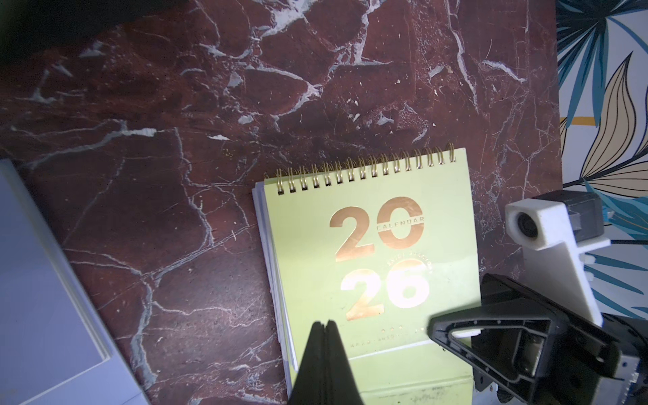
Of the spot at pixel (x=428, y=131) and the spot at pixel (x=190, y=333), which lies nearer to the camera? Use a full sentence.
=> Between the spot at pixel (x=190, y=333) and the spot at pixel (x=428, y=131), the nearer to the camera turns out to be the spot at pixel (x=190, y=333).
